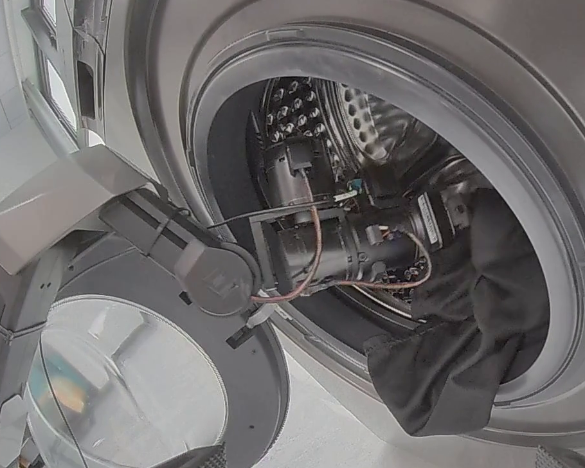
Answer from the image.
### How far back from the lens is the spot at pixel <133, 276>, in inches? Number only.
14.6

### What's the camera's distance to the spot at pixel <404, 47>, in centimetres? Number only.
10.6

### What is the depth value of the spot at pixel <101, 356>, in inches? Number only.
14.9

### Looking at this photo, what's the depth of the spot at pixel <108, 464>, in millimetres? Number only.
434

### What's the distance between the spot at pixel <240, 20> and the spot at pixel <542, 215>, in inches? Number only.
6.3

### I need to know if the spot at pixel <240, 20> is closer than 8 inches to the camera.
Yes.

